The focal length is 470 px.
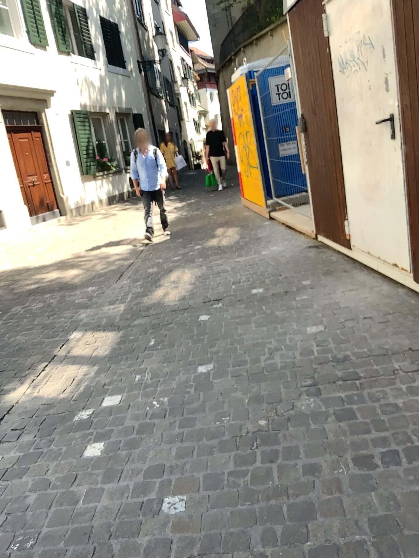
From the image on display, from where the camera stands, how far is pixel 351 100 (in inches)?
139

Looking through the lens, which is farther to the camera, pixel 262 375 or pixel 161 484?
pixel 262 375

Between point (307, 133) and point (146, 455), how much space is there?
3.44 metres

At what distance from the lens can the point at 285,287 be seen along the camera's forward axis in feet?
13.1

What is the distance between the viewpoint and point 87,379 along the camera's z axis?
3.03 metres

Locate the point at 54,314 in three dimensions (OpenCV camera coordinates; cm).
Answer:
(-149, 35, 449)

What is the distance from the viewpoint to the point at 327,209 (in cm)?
458

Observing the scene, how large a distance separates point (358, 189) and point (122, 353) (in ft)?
7.37

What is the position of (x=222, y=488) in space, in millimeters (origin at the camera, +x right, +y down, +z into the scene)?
(49, 844, 1870)

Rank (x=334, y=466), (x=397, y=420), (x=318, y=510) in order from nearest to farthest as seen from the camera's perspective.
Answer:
(x=318, y=510) < (x=334, y=466) < (x=397, y=420)

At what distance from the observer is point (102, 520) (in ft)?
5.95

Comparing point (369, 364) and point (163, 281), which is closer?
point (369, 364)

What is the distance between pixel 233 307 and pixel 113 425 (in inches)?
63.2

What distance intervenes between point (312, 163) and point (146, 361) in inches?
104

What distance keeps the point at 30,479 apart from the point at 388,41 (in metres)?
3.12

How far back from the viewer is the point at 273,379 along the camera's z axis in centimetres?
259

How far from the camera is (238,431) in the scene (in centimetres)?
220

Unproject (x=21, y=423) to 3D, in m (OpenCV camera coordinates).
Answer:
(-1.07, 0.82, 2.65)

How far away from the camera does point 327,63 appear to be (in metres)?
3.90

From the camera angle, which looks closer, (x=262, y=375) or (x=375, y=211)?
(x=262, y=375)

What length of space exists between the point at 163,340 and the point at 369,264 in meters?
1.82

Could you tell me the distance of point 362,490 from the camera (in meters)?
1.72

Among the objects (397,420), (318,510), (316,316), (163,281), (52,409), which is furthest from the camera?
(163,281)
